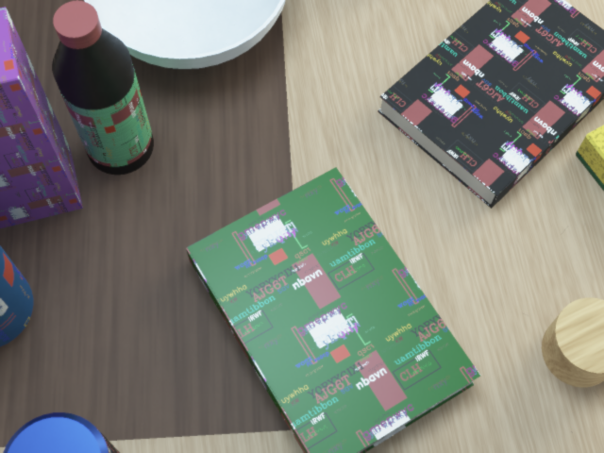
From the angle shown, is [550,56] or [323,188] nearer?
[323,188]

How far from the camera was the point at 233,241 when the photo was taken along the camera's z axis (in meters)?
0.715

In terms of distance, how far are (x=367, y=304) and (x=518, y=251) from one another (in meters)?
0.139

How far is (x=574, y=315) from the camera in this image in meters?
0.679

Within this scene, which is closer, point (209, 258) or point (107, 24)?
point (209, 258)

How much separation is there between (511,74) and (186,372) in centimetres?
36.5

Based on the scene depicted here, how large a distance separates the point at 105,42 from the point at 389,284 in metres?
0.272

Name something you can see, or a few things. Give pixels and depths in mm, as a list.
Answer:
- bottle (100,91): 656 mm

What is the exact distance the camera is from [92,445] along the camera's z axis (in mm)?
558

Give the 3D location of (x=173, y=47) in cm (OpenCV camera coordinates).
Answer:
(-11.3, -15.7, 81.4)

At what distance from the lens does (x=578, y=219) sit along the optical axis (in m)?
0.756

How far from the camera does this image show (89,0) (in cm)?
77.2

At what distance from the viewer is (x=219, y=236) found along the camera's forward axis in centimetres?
71.7

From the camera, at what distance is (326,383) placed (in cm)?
67.1

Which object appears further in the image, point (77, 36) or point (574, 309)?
point (574, 309)

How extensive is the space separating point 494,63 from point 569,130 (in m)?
0.085

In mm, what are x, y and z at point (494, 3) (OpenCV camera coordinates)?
(168, -196, 812)

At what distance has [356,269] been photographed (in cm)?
70.7
